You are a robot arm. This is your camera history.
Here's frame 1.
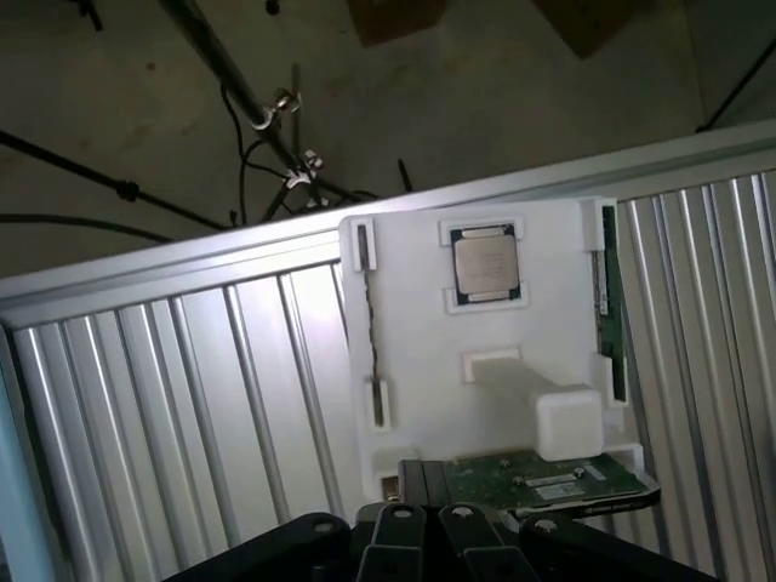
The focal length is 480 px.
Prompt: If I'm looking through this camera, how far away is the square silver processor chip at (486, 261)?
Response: Close to 32.7 cm.

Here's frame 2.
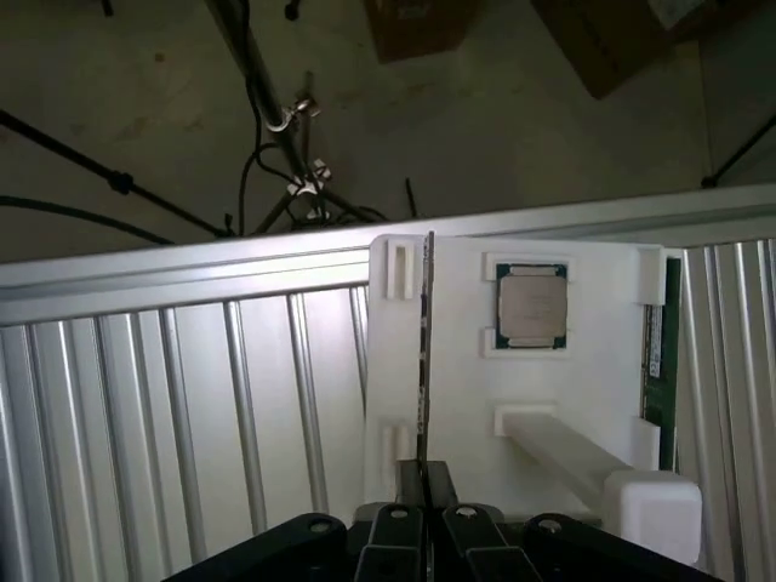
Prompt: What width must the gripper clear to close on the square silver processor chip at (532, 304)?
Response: About 4.3 cm.

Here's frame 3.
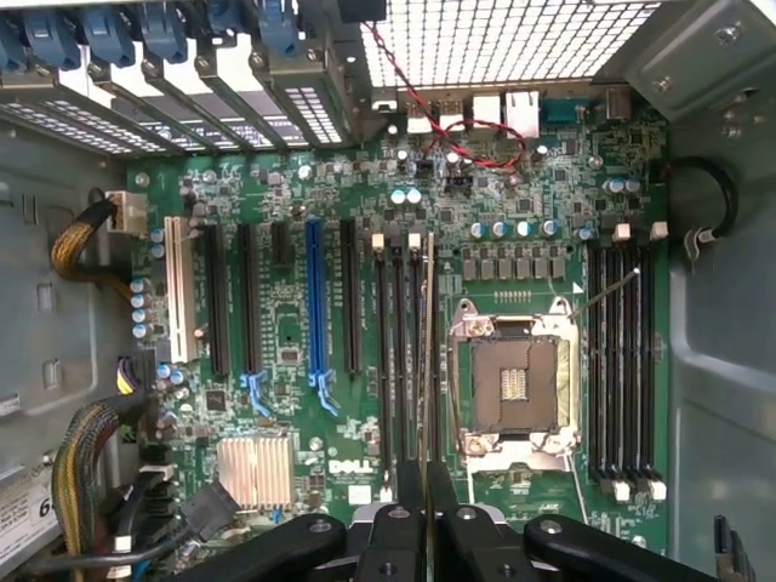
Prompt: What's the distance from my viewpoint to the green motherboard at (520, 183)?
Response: Roughly 28.2 cm from the viewpoint.

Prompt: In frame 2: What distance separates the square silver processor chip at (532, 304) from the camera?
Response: It's about 28.8 cm away.

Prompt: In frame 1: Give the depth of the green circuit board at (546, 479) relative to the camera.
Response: I'd estimate 29.5 cm.

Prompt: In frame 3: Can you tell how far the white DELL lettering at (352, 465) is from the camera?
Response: 29.6 cm, roughly.

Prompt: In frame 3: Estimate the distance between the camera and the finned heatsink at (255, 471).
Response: Roughly 29.3 cm from the viewpoint.

